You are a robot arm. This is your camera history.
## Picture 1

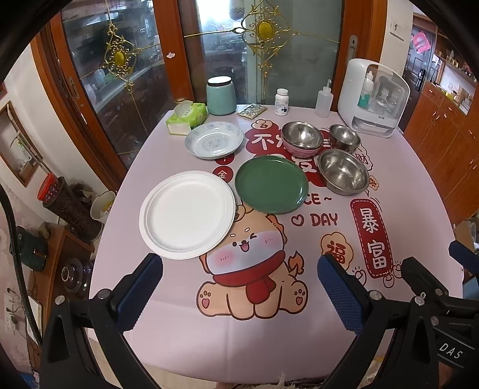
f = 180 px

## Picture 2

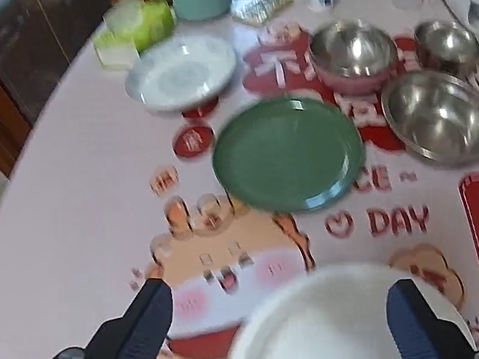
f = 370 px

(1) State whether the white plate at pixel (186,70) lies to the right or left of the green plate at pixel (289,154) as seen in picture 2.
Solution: Left
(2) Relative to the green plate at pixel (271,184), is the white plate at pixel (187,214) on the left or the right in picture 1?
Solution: Left
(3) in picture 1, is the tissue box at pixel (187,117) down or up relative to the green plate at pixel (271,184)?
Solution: Up
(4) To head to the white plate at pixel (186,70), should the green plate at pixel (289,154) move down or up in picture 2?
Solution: Up
